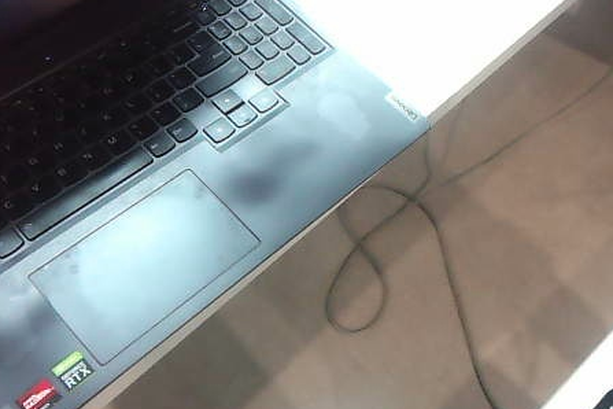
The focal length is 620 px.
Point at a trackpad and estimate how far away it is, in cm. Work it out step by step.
Pixel: (124, 277)
Edge pixels: (66, 321), (220, 201)
Size in pixels = √((220 - 66)² + (321 - 201)²) = 195 px
Real size ≈ 11.8 cm
Distance from the camera = focal length · real size / size in pixels = 620 · 11.8 / 195 = 37.5 cm
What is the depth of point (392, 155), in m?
0.449
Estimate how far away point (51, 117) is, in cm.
42.9
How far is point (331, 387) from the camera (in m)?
1.128
